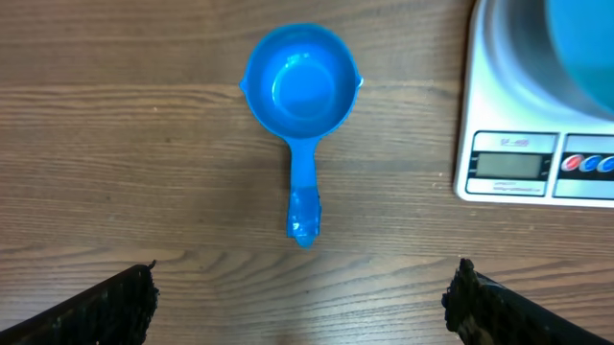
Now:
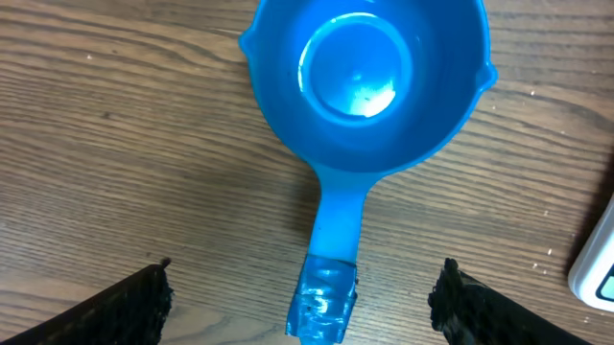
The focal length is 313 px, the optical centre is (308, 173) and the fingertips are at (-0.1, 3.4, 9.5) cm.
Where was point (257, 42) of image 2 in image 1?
[248, 83]
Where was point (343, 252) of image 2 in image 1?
[308, 182]
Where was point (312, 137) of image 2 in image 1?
[283, 128]
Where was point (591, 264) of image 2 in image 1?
[458, 174]
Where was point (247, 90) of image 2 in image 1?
[247, 111]
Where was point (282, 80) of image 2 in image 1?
[264, 101]
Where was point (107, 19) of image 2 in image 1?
[164, 86]
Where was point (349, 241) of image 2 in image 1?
[310, 175]
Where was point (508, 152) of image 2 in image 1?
[400, 120]
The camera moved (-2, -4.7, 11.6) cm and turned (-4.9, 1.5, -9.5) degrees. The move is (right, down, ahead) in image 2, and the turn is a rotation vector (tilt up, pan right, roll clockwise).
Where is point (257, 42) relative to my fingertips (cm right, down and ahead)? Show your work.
Same point in image 1: (248, 83)
Lens distortion: small
Without the rotation = (248, 83) rotated by (4.9, -1.5, 9.5) degrees = (256, 43)
Disparity in x = 256 - 257 = -1 px, too small to triangulate
Depth ≈ 11.5 cm
Right of the camera = (x - centre x) · depth / focal length = (257 - 308) · 11.5 / 313 = -1.9 cm
Down from the camera = (y - centre y) · depth / focal length = (42 - 173) · 11.5 / 313 = -4.8 cm
Offset = (right, down, depth) - fingertips = (-1.9, -4.8, 11.5) - (-0.1, 3.4, 9.5) = (-1.8, -8.2, 2.0) cm
Between the fingers? no
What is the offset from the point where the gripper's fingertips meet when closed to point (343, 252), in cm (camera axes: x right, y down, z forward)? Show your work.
Same point in image 1: (308, 182)
Lens distortion: small
Without the rotation = (308, 182) rotated by (4.9, -1.5, 9.5) degrees = (301, 155)
Disparity in y = 155 - 252 = -97 px
Pixels from centre = 155 - 173 = -18 px
Depth = (focal length · move down - pixels from centre · move ahead) / disparity = (313 · (-4.7) - (-18) · 11.6) / (-97) = (-1471.1 - (-208.8)) / (-97) = -1262.3 / (-97) = 13.0 cm
Right of the camera = (x - centre x) · depth / focal length = (343 - 308) · 13.0 / 313 = 1.5 cm
Down from the camera = (y - centre y) · depth / focal length = (252 - 173) · 13.0 / 313 = 3.3 cm
Offset = (right, down, depth) - fingertips = (1.5, 3.3, 13.0) - (-0.1, 3.4, 9.5) = (1.6, -0.1, 3.5) cm
Between the fingers? no
